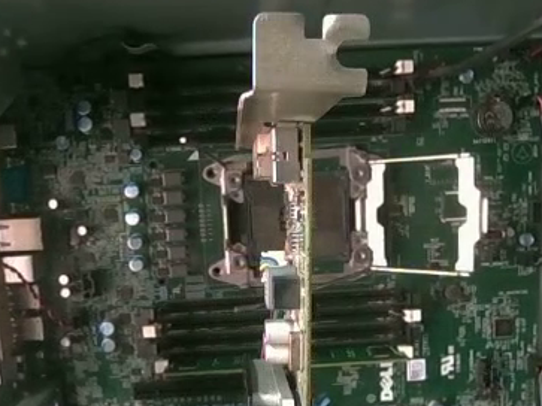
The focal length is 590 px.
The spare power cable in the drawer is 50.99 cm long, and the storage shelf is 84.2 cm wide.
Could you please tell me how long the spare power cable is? The spare power cable is 50.99 cm long.
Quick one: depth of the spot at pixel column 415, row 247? The depth is 34.4 centimeters.
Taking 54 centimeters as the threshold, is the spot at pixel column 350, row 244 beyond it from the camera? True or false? False.
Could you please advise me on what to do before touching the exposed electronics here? Ground yourself against static first.
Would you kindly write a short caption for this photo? Expansion card above a Dell motherboard
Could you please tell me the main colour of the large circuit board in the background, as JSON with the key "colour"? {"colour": "green"}
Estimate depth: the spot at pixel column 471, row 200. Approximately 29.5 centimeters.
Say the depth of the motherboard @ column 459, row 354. It's about 34.8 centimeters away.
